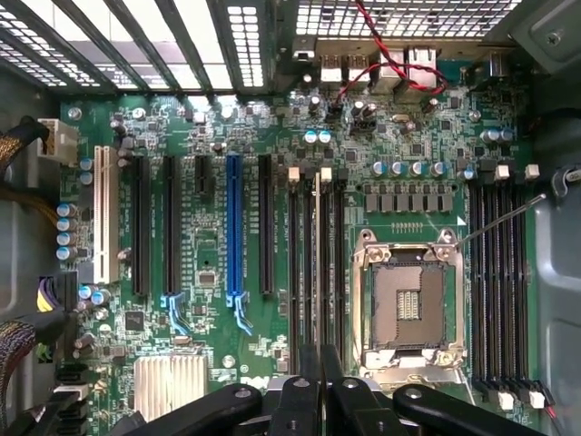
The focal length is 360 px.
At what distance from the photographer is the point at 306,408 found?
3.60 inches

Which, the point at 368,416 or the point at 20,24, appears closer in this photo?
the point at 368,416

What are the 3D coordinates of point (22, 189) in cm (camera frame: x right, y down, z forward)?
(-15.4, -1.9, 20.4)

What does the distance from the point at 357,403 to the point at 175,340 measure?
0.167 m

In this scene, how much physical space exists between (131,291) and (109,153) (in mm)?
89

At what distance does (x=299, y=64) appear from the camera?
0.760 ft

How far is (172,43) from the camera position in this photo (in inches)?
7.00

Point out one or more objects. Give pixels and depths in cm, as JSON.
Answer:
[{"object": "ram", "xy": [319, 359], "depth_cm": 13.3}, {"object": "open CPU socket", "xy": [408, 304], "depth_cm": 24.1}]

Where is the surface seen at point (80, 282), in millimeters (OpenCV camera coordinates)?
(-136, 39, 230)

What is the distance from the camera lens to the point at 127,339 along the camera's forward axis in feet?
0.765

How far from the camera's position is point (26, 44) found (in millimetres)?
173

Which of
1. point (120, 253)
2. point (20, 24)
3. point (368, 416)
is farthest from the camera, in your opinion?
point (120, 253)

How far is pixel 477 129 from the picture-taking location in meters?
0.246

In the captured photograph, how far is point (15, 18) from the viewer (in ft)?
0.503

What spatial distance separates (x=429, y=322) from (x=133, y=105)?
0.246m

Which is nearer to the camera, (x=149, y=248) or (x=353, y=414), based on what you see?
(x=353, y=414)

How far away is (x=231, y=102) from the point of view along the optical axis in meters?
0.241

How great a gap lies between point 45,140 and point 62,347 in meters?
0.123
